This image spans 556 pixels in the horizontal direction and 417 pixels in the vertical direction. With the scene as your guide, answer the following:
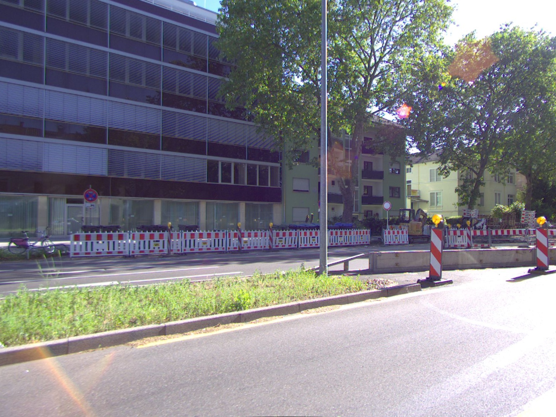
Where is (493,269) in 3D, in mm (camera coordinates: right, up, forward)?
(6024, -1627, 9351)

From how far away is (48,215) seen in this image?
2329 centimetres

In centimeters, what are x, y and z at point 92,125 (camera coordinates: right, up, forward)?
(-1270, 546, 2394)

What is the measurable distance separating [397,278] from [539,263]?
5.88 metres

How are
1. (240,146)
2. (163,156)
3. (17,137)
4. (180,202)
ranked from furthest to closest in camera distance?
(240,146), (180,202), (163,156), (17,137)

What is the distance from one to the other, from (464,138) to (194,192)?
29.6 meters

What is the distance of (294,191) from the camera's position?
33.3m

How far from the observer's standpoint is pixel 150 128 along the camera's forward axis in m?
25.8

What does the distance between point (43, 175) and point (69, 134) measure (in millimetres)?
3060

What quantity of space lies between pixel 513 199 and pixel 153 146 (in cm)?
4707

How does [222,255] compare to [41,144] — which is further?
[41,144]

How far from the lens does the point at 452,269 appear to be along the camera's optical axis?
9074 millimetres

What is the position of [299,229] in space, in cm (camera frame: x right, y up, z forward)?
(124, -115, 1941)

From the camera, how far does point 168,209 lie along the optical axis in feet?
90.0

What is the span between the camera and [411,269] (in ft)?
29.8

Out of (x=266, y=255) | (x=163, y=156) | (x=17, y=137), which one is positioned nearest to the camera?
(x=266, y=255)

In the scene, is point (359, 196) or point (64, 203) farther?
point (359, 196)

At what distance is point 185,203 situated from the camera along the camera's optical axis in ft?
92.6

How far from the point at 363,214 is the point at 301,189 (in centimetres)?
662

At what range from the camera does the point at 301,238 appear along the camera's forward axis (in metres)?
19.5

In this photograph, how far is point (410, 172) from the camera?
54502 millimetres

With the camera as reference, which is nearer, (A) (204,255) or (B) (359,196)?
(A) (204,255)

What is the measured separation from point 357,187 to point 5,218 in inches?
1208
